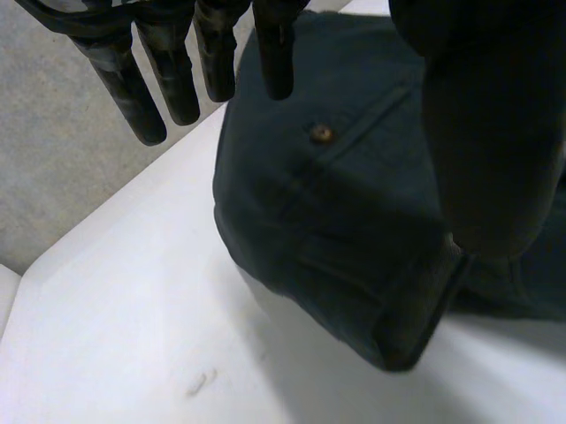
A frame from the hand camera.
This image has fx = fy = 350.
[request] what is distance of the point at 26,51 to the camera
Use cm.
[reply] 57.5
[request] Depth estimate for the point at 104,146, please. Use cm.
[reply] 67.6
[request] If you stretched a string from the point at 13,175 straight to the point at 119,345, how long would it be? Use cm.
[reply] 49.4
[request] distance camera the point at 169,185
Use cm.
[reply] 56.1
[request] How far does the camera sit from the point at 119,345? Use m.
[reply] 0.319
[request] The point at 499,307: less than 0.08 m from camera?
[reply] No.
